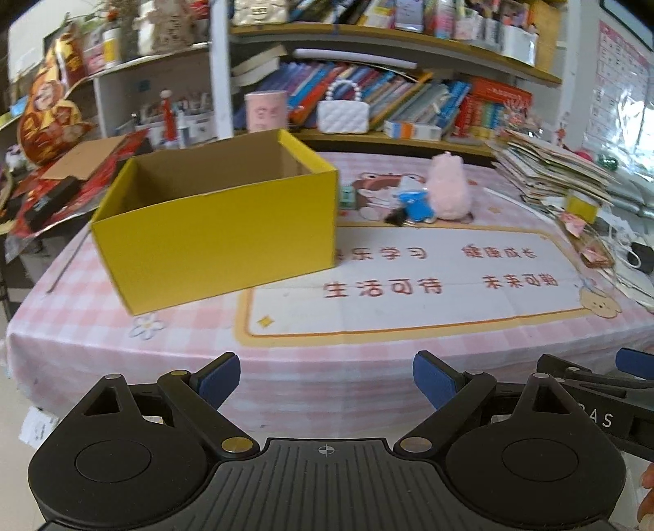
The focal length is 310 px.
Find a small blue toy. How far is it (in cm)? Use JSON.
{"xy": [414, 201], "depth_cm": 43.7}
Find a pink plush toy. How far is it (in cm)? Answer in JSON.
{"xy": [450, 199], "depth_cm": 43.0}
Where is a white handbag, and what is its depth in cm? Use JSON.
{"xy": [339, 117], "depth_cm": 68.3}
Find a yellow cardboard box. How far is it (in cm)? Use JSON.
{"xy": [239, 213], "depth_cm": 26.8}
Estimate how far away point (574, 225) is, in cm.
45.4
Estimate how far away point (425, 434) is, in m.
0.06
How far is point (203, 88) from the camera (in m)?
0.81
